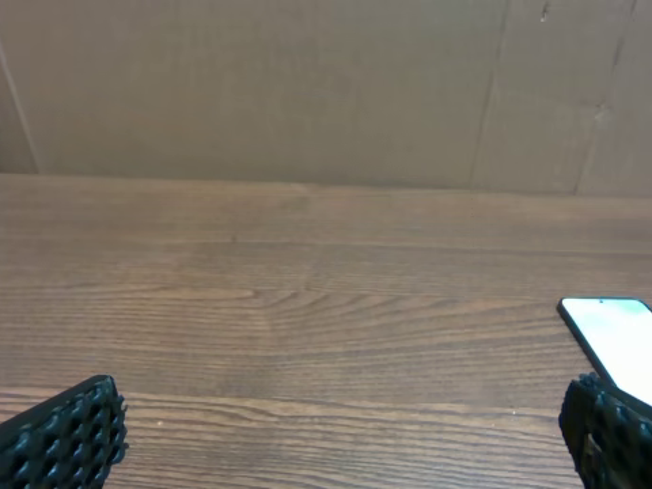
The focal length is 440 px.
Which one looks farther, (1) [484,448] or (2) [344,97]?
(2) [344,97]

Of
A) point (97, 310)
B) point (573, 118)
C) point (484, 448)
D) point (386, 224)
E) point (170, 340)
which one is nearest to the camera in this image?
point (484, 448)

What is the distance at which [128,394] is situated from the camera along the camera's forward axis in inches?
11.85

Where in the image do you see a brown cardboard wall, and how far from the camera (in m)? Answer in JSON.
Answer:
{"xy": [306, 82], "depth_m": 0.549}

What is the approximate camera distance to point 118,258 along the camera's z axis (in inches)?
17.56

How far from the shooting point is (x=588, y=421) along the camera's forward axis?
0.08 meters

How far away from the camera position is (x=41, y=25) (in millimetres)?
543

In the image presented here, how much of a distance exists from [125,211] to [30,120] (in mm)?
224

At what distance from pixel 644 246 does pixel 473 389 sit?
0.32 m

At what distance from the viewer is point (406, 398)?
0.982 ft

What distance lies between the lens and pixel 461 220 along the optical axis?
521 millimetres

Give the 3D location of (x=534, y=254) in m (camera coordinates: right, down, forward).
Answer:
(0.219, 0.011, 0.459)

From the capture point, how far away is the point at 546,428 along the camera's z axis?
27.8 cm

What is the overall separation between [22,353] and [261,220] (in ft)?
0.86

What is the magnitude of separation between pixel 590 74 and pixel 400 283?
364 mm

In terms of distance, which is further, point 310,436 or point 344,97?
point 344,97

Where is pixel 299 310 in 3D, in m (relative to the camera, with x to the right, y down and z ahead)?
(-0.022, 0.056, 0.378)

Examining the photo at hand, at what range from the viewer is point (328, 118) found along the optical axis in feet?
1.87
